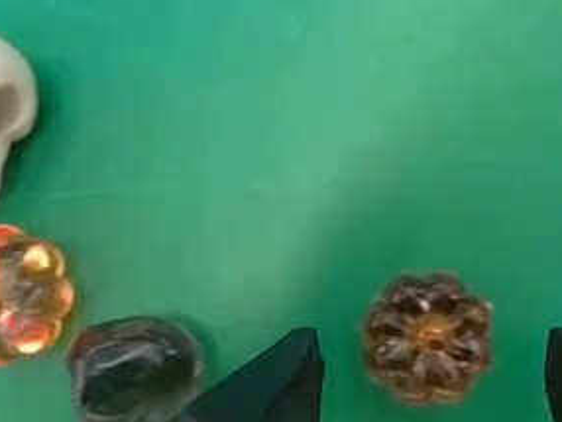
If a laser pointer held at the dark trinket seen at (136,371) put its dot on the reddish-brown pumpkin trinket seen at (429,336), in which direction across the image was it shining, right or left?
A) left B) right
B
Suppose the reddish-brown pumpkin trinket seen at (429,336) is to be moved into the dark trinket seen at (136,371)'s column of the photo. Is the needed shift toward the right?
A) yes B) no
B
